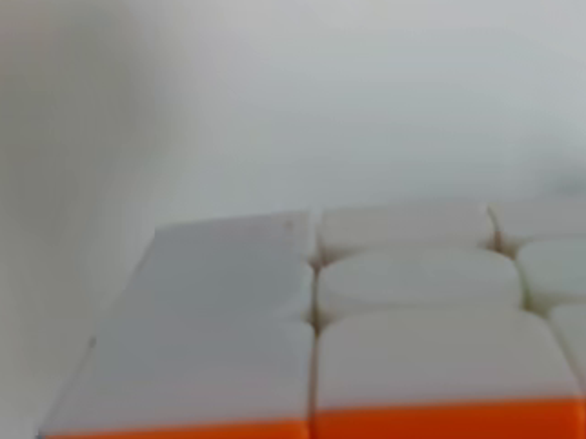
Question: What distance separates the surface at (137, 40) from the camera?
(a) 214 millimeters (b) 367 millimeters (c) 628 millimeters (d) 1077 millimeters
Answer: (b)

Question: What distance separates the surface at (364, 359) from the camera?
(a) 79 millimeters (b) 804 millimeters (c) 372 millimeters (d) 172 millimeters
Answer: (a)

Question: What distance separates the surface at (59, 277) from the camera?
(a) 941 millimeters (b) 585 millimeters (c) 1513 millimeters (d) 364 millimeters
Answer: (d)

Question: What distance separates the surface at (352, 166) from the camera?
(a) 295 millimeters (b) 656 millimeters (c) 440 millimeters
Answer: (c)

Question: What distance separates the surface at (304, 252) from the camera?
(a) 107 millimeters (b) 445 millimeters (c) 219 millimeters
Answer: (a)

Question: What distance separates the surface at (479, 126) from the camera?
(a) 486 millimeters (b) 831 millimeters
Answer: (a)

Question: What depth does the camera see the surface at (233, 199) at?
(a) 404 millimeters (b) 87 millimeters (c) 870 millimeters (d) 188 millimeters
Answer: (a)

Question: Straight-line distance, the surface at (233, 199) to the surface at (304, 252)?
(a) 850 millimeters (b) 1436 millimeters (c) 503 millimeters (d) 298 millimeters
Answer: (d)

